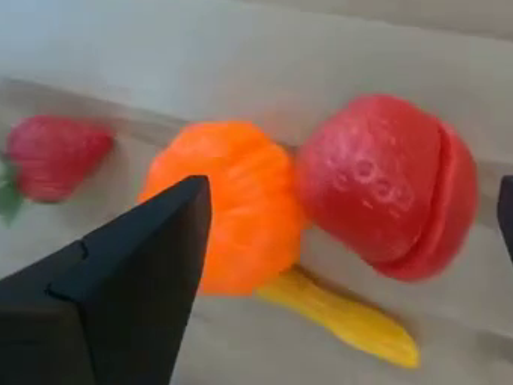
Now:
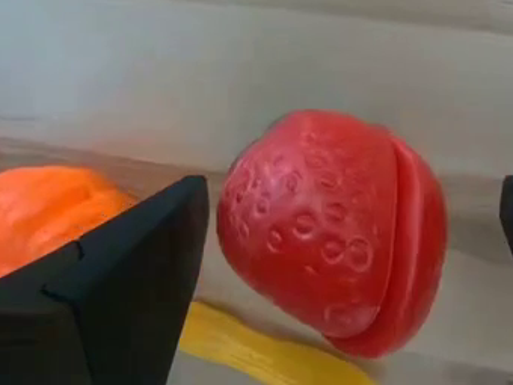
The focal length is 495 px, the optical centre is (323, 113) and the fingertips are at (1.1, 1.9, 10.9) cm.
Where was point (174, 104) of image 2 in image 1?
[272, 87]
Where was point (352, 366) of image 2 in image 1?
[399, 326]
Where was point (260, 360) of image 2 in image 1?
[325, 312]
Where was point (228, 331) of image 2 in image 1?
[304, 289]
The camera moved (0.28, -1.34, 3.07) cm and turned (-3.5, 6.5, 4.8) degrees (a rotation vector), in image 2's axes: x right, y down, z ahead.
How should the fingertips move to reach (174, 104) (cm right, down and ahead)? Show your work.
In image 1: (272, 87)
Lens distortion: small
With the camera's turn undone = (272, 87) rotated by (3.5, -6.5, -4.8) degrees = (211, 63)
Disparity in y = 63 − 104 = -41 px
Pixels from centre = 63 − 113 = -50 px
Depth = (focal length × move down − pixels from centre × move ahead) ÷ disparity = (495 × (-1.34) − (-50) × 3.07) ÷ (-41) = (-663.3 − (-153.5)) ÷ (-41) = -509.8 ÷ (-41) = 12.4 cm
Right of the camera = (x − centre x) × depth ÷ focal length = (174 − 323) × 12.4 ÷ 495 = -3.7 cm
Down from the camera = (y − centre y) × depth ÷ focal length = (104 − 113) × 12.4 ÷ 495 = -0.2 cm
Offset = (right, down, depth) − fingertips = (-3.7, -0.2, 12.4) − (1.1, 1.9, 10.9) = (-4.8, -2.1, 1.5) cm
Between the fingers? no
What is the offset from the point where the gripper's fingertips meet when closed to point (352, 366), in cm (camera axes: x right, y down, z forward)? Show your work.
In image 1: (399, 326)
Lens distortion: small
With the camera's turn undone = (399, 326) rotated by (3.5, -6.5, -4.8) degrees = (357, 284)
Disparity in y = 284 − 366 = -82 px
Pixels from centre = 284 − 113 = 171 px
Depth = (focal length × move down − pixels from centre × move ahead) ÷ disparity = (495 × (-1.34) − 171 × 3.07) ÷ (-82) = (-663.3 − 524.97) ÷ (-82) = -1188.27 ÷ (-82) = 14.5 cm
Right of the camera = (x − centre x) × depth ÷ focal length = (352 − 323) × 14.5 ÷ 495 = 0.8 cm
Down from the camera = (y − centre y) × depth ÷ focal length = (366 − 113) × 14.5 ÷ 495 = 7.4 cm
Offset = (right, down, depth) − fingertips = (0.8, 7.4, 14.5) − (1.1, 1.9, 10.9) = (-0.3, 5.5, 3.6) cm
Between the fingers? no
